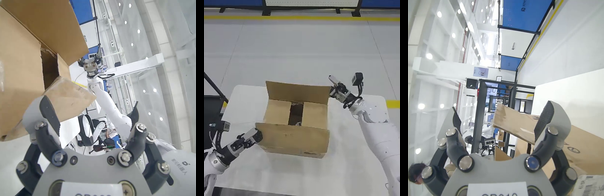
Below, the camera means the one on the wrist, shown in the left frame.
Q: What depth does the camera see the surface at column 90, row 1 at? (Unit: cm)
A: Its depth is about 201.1 centimeters.
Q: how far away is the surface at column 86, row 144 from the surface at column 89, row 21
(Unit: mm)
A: ~3455 millimeters
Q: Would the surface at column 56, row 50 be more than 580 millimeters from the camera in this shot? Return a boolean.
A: false
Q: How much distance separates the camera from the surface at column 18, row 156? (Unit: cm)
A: Close to 24.3 centimeters.
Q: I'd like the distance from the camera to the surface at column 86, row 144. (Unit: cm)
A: Roughly 199.8 centimeters from the viewpoint.
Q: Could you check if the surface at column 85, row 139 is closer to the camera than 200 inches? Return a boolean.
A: true
